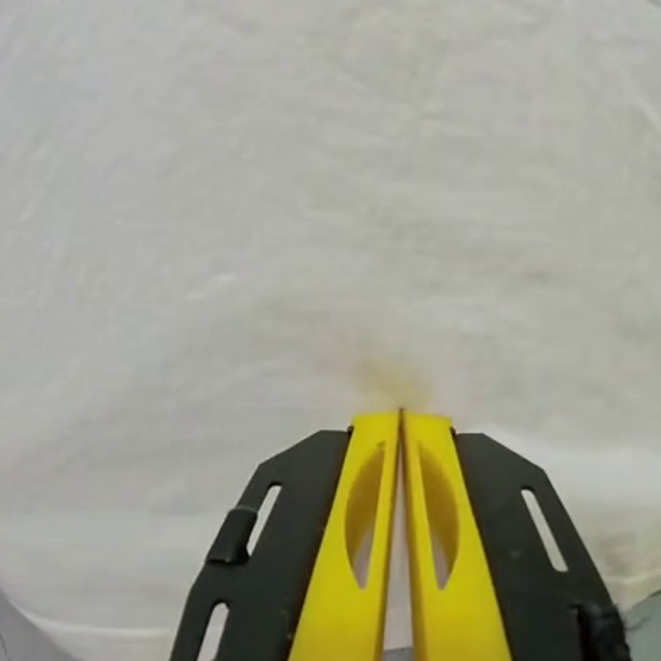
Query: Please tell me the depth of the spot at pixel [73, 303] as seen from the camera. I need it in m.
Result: 0.231 metres.
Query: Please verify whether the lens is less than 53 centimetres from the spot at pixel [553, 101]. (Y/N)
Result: Y.
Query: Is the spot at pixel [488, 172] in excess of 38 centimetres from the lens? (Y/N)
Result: N.
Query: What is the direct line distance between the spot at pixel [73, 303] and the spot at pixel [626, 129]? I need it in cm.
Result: 37.0 centimetres.
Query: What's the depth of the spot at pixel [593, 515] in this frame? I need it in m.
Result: 0.263 metres.
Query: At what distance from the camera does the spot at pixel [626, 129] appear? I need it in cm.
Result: 29.7 centimetres.
